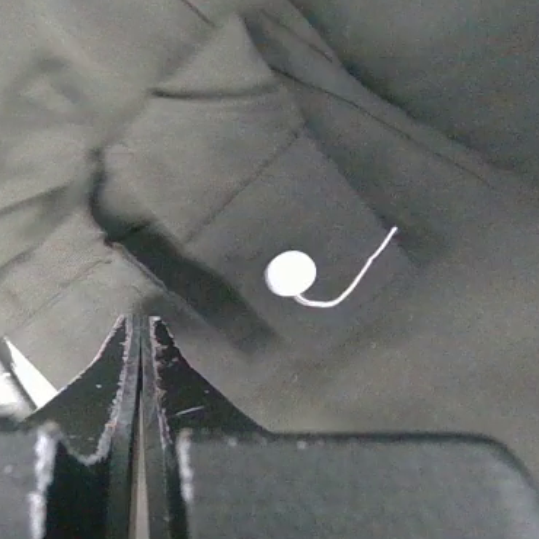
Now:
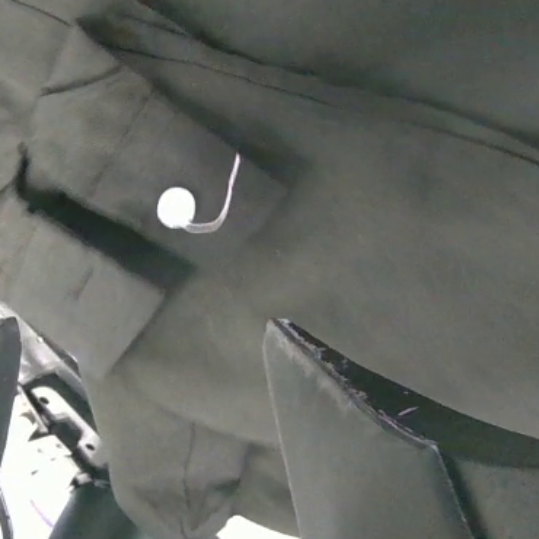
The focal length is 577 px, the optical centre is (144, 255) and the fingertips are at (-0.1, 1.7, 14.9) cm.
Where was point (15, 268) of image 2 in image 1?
[41, 303]
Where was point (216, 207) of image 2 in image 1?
[340, 283]
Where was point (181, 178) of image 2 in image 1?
[309, 241]
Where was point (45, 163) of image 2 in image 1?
[135, 184]
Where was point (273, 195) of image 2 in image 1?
[402, 282]
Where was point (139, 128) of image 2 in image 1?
[278, 169]
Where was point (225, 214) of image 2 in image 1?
[347, 294]
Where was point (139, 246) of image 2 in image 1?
[224, 308]
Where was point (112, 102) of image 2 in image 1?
[254, 128]
